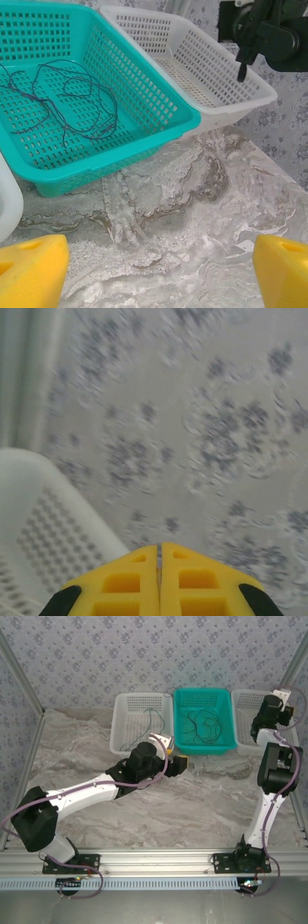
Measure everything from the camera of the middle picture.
range to the patterned wall near (238, 404) = 6 in
range to the spot at (104, 414) = 8 in
range to the spot at (244, 486) = 6 in
